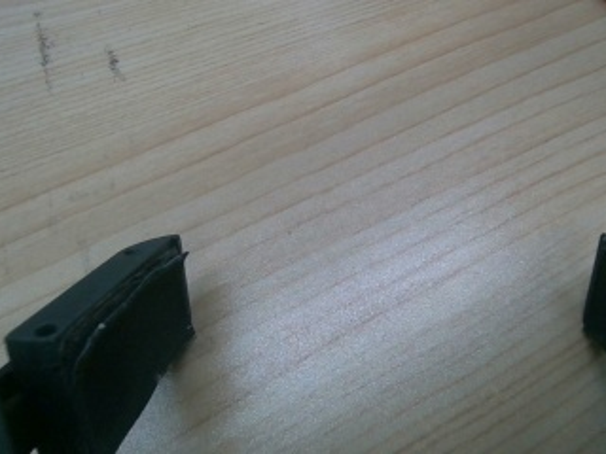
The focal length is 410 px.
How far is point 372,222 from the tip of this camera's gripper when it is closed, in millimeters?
9

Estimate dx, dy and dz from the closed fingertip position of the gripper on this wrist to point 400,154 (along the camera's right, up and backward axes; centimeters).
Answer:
(0.9, 2.9, -0.9)

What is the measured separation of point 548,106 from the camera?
123 millimetres

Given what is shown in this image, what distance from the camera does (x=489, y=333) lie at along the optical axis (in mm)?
97

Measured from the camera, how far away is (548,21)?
0.455 ft

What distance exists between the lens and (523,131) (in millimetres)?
120

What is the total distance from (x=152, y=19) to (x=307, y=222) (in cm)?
10.3

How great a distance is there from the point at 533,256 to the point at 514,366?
0.097ft

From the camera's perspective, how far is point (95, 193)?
12.6cm

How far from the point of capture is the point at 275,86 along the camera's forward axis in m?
0.137

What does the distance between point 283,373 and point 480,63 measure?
0.116 meters

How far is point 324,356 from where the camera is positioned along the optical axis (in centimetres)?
9.9

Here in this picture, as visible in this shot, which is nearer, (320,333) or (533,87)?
(320,333)

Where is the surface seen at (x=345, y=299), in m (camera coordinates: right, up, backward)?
(0.011, -0.019, -0.105)

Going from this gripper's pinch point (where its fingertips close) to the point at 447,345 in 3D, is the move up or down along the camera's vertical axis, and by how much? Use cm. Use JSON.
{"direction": "down", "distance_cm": 2.1}

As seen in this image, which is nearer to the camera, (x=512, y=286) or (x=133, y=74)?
(x=512, y=286)

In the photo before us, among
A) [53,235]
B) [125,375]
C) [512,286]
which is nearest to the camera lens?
[125,375]

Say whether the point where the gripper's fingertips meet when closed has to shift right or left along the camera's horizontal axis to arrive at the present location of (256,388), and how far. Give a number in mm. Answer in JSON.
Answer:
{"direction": "left", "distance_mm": 31}

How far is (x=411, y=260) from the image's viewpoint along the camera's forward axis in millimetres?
107

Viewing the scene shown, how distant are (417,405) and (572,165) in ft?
0.271

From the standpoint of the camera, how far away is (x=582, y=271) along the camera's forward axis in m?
0.101

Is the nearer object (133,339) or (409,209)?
(133,339)

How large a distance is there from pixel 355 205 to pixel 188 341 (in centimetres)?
5.6

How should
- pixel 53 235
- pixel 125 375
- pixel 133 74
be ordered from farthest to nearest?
pixel 133 74 → pixel 53 235 → pixel 125 375

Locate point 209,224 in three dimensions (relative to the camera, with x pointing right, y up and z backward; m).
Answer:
(-0.026, 0.001, -0.118)

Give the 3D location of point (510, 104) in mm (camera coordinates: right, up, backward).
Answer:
(66, 39, -125)
